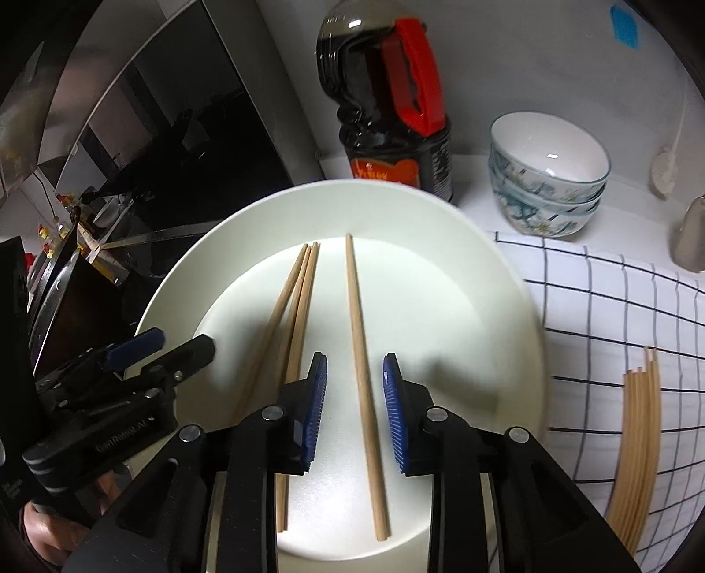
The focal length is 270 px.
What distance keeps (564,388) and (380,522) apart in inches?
6.18

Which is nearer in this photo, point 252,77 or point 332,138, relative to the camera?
point 252,77

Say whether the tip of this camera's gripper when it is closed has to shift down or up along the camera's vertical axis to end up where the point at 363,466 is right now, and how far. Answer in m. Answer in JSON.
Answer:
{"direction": "down", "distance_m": 0.064}

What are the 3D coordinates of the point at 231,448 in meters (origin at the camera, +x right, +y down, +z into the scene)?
(-0.033, 0.040, 0.060)

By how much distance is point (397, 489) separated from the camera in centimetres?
13.1

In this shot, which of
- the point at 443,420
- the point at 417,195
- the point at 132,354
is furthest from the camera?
the point at 417,195

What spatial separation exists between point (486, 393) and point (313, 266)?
16.8 cm

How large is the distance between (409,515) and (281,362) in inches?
5.39

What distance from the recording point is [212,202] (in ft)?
1.073

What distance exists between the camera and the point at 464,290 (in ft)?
0.594

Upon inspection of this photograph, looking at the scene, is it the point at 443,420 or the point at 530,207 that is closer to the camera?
the point at 443,420

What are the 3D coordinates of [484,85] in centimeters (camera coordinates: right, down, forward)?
(13.1, -21.6, 18.4)

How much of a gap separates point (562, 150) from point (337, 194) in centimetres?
21.4

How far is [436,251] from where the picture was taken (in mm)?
186

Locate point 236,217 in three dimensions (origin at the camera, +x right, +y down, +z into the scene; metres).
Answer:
(-0.104, -0.073, 0.215)

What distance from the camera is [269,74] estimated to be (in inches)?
7.66

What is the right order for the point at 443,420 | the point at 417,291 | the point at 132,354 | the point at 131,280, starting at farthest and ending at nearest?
the point at 131,280 → the point at 417,291 → the point at 132,354 → the point at 443,420

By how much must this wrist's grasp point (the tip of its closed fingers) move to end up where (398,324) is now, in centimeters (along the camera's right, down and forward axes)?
(3.0, -2.0, 5.8)

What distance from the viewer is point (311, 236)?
241 mm

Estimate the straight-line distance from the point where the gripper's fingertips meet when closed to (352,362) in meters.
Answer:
0.052

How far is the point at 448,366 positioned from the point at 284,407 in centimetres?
11.7

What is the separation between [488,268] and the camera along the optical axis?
141 millimetres

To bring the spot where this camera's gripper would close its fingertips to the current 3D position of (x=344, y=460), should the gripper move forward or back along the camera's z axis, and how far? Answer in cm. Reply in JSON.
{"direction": "forward", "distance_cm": 1.9}

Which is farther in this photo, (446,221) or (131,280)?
(131,280)

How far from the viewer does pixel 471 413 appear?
0.144 metres

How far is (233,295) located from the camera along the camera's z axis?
24.3 cm

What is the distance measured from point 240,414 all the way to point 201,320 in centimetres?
10.9
